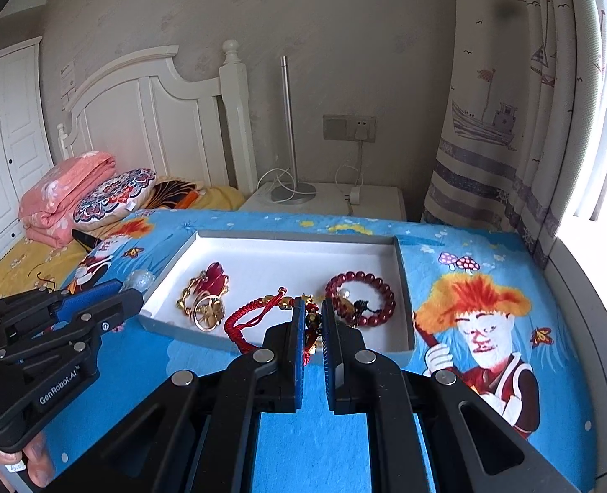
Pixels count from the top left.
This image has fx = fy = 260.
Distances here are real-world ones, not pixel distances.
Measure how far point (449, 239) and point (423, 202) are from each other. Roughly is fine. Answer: 57 centimetres
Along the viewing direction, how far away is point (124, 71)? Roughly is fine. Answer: 74 centimetres
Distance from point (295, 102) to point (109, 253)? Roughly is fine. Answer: 72 centimetres
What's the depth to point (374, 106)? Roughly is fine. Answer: 72 centimetres
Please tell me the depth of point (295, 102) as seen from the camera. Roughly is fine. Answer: 77 centimetres
